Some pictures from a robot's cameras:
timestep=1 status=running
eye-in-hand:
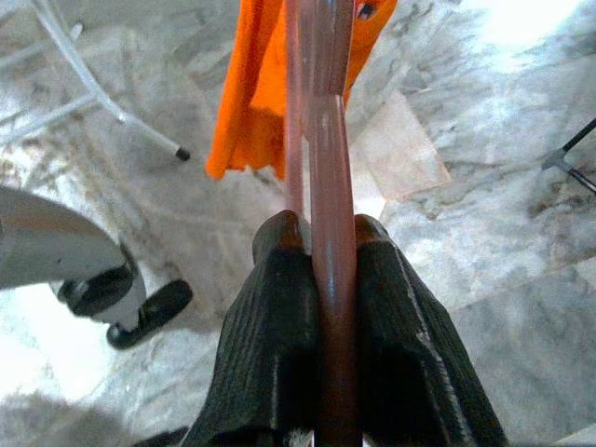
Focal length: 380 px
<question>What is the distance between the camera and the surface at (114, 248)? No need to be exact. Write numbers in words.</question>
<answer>four hundred eighty millimetres</answer>
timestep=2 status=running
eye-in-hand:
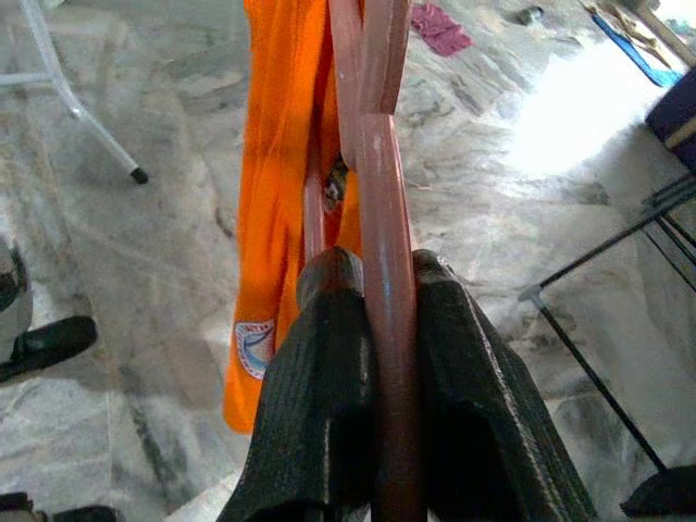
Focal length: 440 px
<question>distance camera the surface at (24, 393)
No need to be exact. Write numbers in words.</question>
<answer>seven hundred thirty-seven millimetres</answer>
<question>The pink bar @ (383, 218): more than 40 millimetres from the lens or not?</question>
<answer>yes</answer>
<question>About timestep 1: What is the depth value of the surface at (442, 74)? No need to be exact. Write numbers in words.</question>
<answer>one thousand one hundred fifty-six millimetres</answer>
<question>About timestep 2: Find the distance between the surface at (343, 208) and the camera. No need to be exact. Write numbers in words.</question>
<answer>one hundred twenty-six millimetres</answer>
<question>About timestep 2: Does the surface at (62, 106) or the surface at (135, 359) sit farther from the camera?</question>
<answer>the surface at (62, 106)</answer>
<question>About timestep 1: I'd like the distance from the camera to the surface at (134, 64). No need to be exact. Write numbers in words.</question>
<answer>one thousand one hundred three millimetres</answer>
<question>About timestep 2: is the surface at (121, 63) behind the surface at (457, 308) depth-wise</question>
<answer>yes</answer>
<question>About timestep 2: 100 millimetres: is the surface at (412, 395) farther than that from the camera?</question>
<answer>no</answer>
